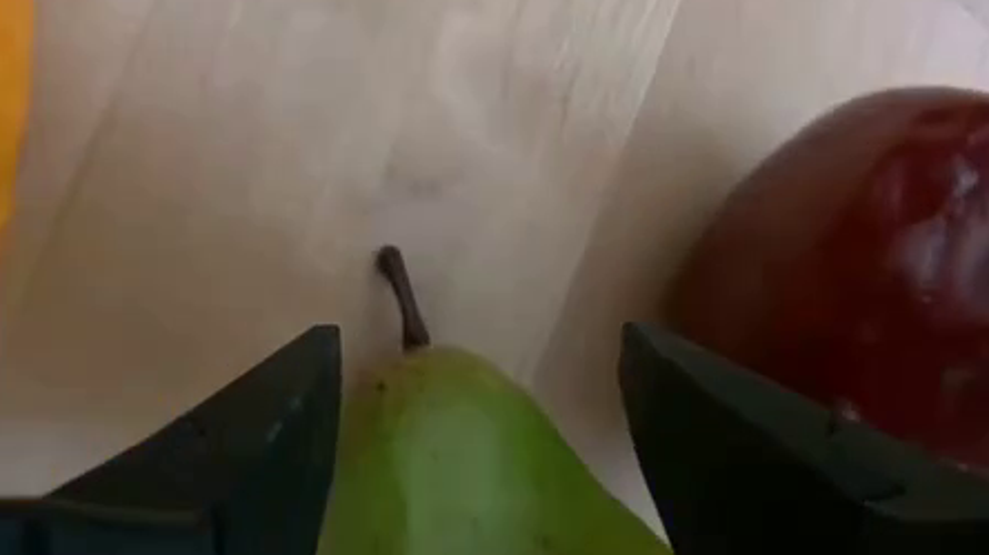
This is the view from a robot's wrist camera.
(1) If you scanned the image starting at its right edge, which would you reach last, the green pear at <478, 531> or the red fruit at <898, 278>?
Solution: the green pear
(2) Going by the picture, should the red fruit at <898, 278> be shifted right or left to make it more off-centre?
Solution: right
